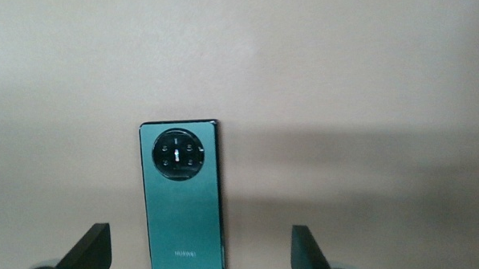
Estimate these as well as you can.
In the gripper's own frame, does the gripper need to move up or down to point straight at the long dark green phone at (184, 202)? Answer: Down
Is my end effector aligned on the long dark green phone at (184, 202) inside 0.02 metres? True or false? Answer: False
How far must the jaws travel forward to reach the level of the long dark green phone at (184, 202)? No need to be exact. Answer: 0.12 metres
